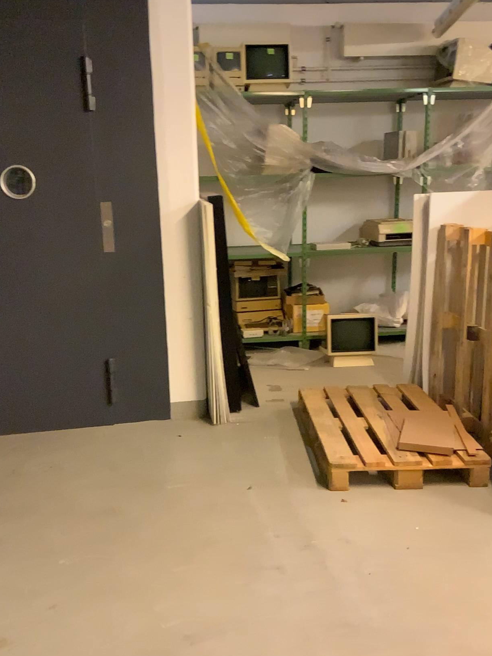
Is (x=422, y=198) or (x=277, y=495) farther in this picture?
(x=422, y=198)

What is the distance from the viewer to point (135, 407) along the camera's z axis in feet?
13.7

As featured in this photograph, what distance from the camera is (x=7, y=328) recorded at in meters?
3.91

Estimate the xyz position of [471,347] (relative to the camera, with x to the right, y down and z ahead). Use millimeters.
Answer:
(1301, 110, 3770)

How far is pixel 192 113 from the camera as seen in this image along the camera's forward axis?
384cm

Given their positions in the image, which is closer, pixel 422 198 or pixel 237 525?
pixel 237 525

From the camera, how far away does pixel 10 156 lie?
12.1ft

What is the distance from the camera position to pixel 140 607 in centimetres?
237

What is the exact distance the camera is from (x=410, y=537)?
2.77m

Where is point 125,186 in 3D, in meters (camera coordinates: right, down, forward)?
(-0.72, -0.85, 3.85)

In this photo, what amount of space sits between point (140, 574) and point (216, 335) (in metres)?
1.83

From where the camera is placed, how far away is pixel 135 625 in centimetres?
227

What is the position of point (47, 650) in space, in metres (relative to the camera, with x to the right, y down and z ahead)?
(-0.67, 1.08, 2.16)

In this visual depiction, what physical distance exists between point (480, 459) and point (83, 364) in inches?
93.3

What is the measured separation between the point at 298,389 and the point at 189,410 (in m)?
0.76

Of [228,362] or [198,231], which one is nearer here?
[198,231]

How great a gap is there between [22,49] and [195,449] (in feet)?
8.10

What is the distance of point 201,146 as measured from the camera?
3918mm

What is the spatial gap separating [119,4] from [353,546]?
3105 mm

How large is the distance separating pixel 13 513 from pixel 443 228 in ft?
9.31

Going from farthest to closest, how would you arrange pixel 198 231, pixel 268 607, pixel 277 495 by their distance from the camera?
pixel 198 231 > pixel 277 495 > pixel 268 607

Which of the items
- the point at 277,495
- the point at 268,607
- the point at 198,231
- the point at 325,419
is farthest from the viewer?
the point at 198,231

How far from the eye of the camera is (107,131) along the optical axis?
376cm
